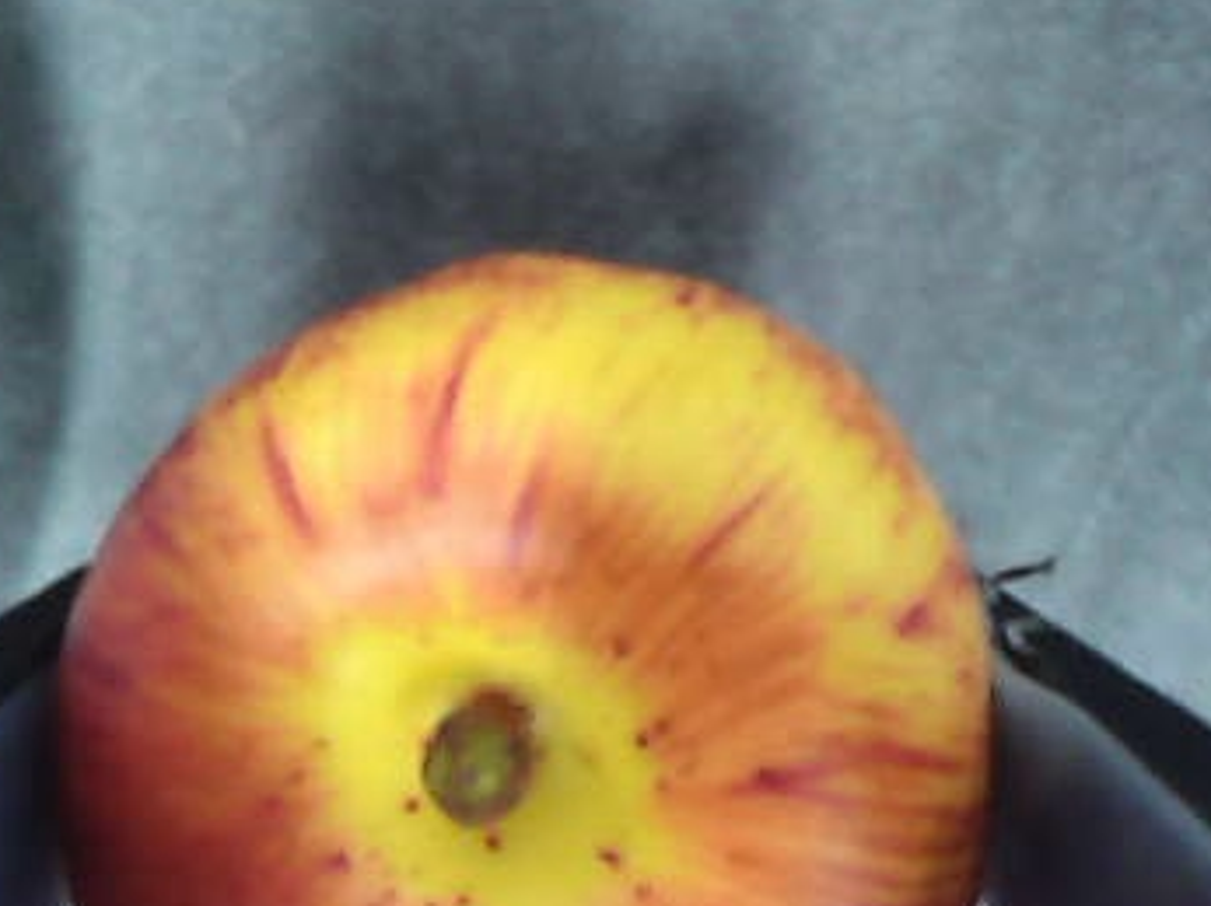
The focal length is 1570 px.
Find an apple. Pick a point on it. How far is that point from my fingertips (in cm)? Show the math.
Where the fingertips would meet: pixel (534, 614), depth ≈ 13.4 cm
Apple: pixel (526, 666), depth ≈ 10.0 cm
Forward = object depth - fingertip depth = 10.0 - 13.4 = -3.4 cm
Right of the fingertips ≈ 0.0 cm
Down from the fingertips ≈ -0.3 cm
Straight-line distance = √(forward² + right² + down²) = √((-3.4)² + 0.0² + (-0.3)²) = 3.4 cm
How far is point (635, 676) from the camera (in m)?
0.100
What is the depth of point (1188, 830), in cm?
9.2
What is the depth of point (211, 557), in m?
0.104
